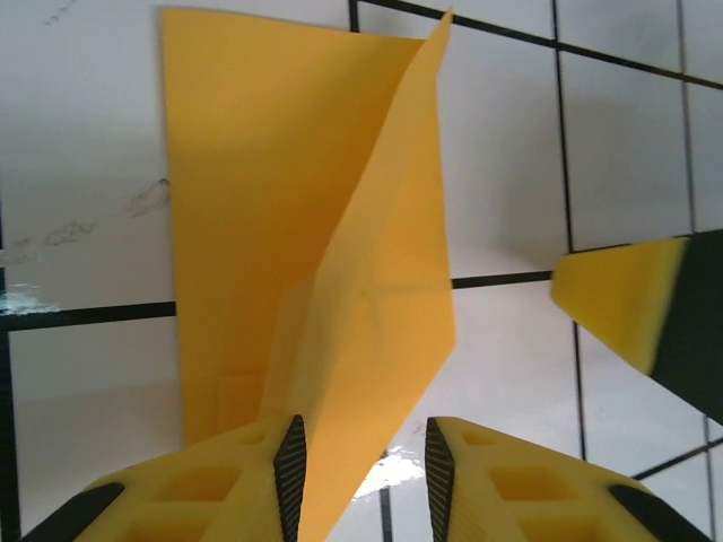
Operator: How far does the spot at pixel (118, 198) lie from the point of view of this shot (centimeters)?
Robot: Along the camera's viewing axis, the spot at pixel (118, 198) is 11.6 cm out.
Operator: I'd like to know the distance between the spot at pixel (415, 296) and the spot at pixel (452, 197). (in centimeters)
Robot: The distance from the spot at pixel (415, 296) to the spot at pixel (452, 197) is 4.0 cm.
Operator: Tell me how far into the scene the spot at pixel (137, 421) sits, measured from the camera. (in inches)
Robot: The spot at pixel (137, 421) lies at roughly 4.6 in from the camera.
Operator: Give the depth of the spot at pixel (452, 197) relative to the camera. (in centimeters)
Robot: Relative to the camera, the spot at pixel (452, 197) sits at a depth of 16.5 cm.
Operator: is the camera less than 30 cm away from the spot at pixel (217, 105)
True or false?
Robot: true
